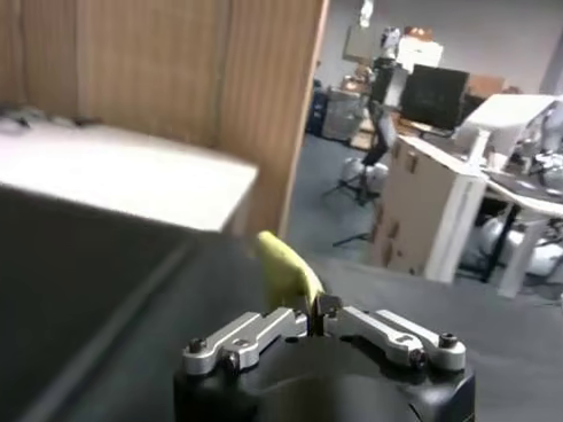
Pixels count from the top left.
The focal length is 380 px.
Tell me whether the point at (506,389) is closer to the camera than the point at (306,244).
Answer: yes
Who's farther from the camera here, the point at (172,272) or the point at (554,114)?
Answer: point at (554,114)
For the point at (413,96) and the point at (560,390), whose distance to the camera is larger?
Answer: point at (413,96)
Checking: how far is the point at (28,83) from my camera right now? Give it in meters. Round it. Just the number.
Answer: 1.7
Next, the distance between the point at (172,272) and the point at (506,389). Give it in meters. Round it. Just the number.
Answer: 0.5
